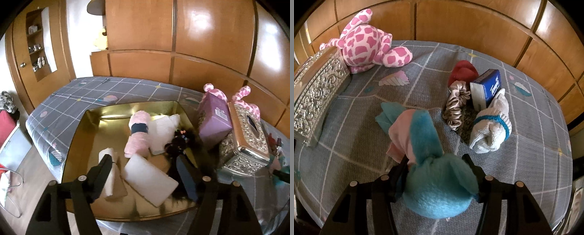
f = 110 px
- For this image, determine the depth of the purple box seen at (213, 119).
[A] 7 cm
[B] 19 cm
[C] 30 cm
[D] 12 cm
- B
- For this image, determine the depth of the point at (56, 69).
[A] 61 cm
[B] 214 cm
[C] 114 cm
- C
- For this image, determine the depth of the gold tray seen at (94, 116).
[A] 65 cm
[B] 134 cm
[C] 16 cm
[D] 32 cm
- D
